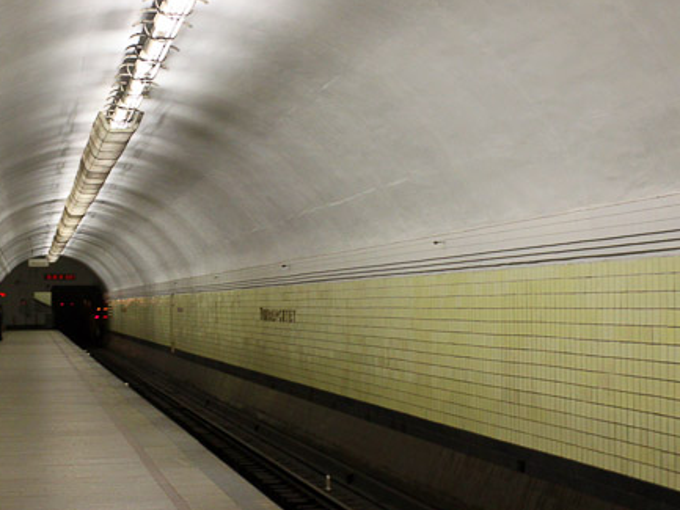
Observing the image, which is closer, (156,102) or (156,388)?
(156,102)

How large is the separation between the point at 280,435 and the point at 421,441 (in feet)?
17.6

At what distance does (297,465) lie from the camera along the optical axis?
1307cm

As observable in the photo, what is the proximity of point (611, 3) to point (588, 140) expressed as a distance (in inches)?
51.7

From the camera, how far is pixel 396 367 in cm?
1102

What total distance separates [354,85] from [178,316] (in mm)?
17857

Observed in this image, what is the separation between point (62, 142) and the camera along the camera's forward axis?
48.6ft

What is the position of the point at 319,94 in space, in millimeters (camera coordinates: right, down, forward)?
(-189, -1472, 9595)

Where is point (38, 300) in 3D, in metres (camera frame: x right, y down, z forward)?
(-14.47, 2.19, 49.15)

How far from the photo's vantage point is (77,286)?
47281 millimetres

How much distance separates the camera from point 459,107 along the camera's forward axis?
799 cm

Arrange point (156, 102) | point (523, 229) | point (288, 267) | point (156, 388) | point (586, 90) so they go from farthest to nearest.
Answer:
point (156, 388), point (288, 267), point (156, 102), point (523, 229), point (586, 90)

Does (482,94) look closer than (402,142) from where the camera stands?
Yes

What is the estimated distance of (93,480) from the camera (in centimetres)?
830

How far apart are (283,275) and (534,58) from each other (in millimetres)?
8931

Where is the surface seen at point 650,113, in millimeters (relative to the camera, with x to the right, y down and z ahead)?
(1803, -824, 6249)

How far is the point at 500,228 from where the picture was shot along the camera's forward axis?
859 cm

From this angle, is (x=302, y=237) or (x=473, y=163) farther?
(x=302, y=237)

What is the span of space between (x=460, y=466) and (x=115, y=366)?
2528 centimetres

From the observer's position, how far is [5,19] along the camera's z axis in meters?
7.82

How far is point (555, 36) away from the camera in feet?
21.1

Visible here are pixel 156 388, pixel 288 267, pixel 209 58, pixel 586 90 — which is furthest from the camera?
pixel 156 388

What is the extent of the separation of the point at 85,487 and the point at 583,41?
490 cm
